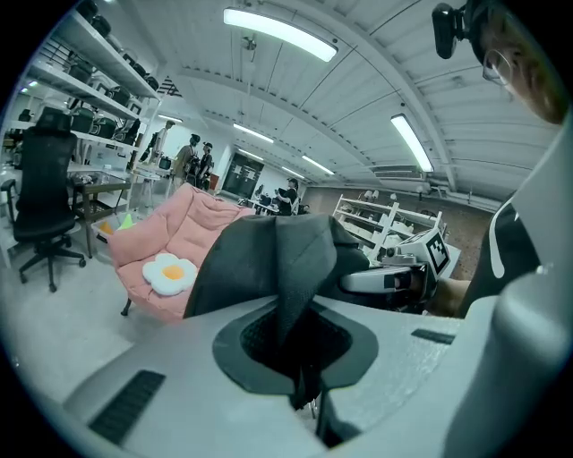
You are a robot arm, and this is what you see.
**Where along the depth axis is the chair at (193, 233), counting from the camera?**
Roughly 0.88 metres

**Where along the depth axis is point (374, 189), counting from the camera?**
Roughly 3.74 metres

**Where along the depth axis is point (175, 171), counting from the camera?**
Roughly 2.19 metres

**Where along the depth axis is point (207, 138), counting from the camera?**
Roughly 4.27 metres

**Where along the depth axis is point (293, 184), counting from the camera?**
Roughly 3.20 metres

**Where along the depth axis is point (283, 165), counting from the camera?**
Roughly 5.36 metres

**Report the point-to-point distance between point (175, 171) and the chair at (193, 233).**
Roughly 2.42 metres

